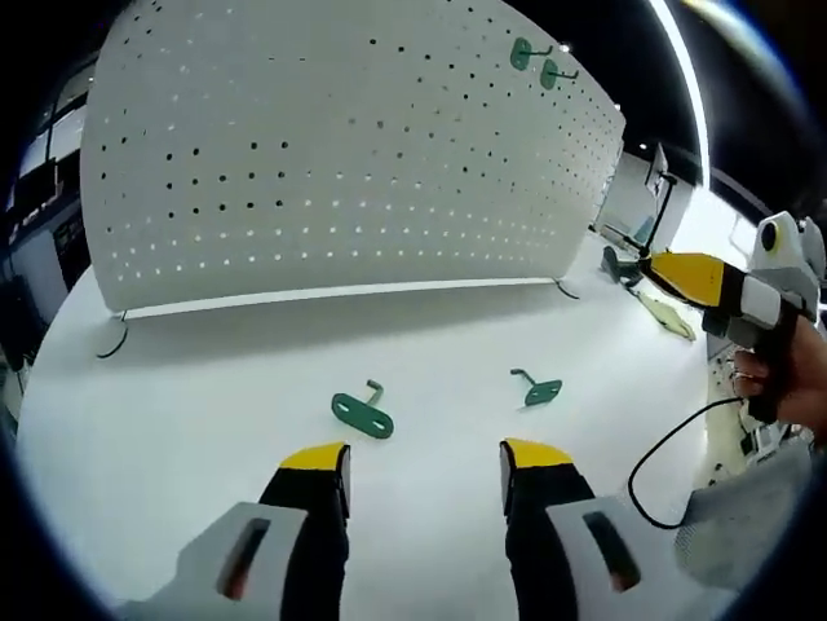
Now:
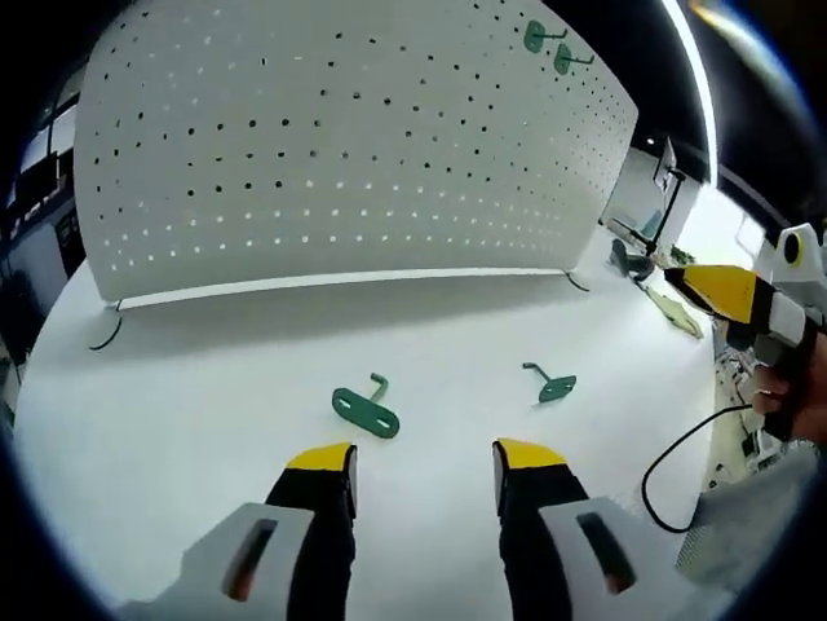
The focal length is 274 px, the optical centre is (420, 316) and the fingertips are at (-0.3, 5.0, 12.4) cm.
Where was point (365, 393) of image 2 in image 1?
[362, 398]
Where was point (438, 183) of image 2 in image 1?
[429, 200]
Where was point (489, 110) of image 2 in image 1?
[477, 129]
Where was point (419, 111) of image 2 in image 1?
[410, 132]
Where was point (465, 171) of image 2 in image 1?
[455, 188]
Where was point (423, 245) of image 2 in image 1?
[414, 259]
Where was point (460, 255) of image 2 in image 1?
[450, 268]
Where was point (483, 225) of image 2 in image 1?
[472, 239]
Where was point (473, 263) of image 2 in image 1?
[463, 275]
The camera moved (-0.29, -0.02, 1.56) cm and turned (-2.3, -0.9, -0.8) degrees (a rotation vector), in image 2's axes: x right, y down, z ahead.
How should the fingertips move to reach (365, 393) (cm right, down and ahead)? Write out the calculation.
In image 1: (362, 398)
Lens distortion: small
Corrected for the turn = (362, 398) rotated by (2.3, 0.9, 0.8) degrees = (366, 385)
Disparity in y = 385 − 393 = -8 px, too small to triangulate
Estimated depth ≈ 17.8 cm
Right of the camera ≈ -3.7 cm
Down from the camera ≈ 5.2 cm
Offset = (right, down, depth) − fingertips = (-3.7, 5.2, 17.8) − (-0.3, 5.0, 12.4) = (-3.4, 0.2, 5.4) cm
Between the fingers? no
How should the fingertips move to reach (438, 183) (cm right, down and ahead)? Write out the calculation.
In image 1: (429, 200)
Lens distortion: small
Corrected for the turn = (429, 200) rotated by (2.3, 0.9, 0.8) degrees = (435, 187)
Disparity in y = 187 − 183 = 4 px, too small to triangulate
Estimated depth ≈ 24.1 cm
Right of the camera ≈ 1.8 cm
Down from the camera ≈ -12.8 cm
Offset = (right, down, depth) − fingertips = (1.8, -12.8, 24.1) − (-0.3, 5.0, 12.4) = (2.1, -17.8, 11.7) cm
Between the fingers? no
